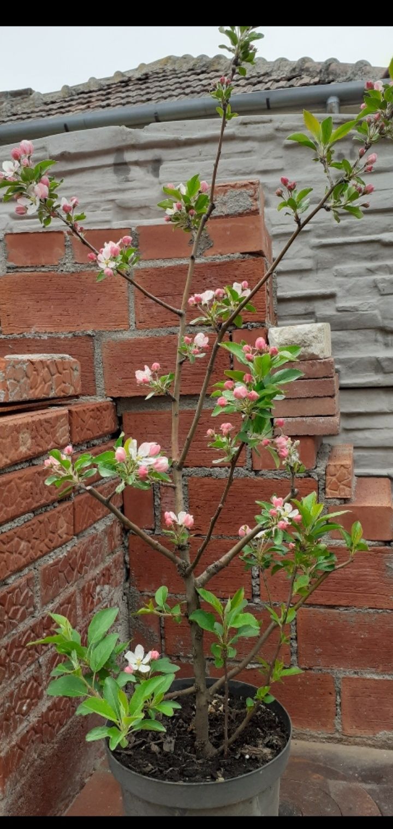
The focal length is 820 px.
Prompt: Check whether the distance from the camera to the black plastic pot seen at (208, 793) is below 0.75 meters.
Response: no

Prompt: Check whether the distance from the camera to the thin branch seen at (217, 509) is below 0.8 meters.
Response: no

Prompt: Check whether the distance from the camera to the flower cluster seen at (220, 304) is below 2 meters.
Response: yes

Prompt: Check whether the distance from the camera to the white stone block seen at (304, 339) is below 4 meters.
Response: yes

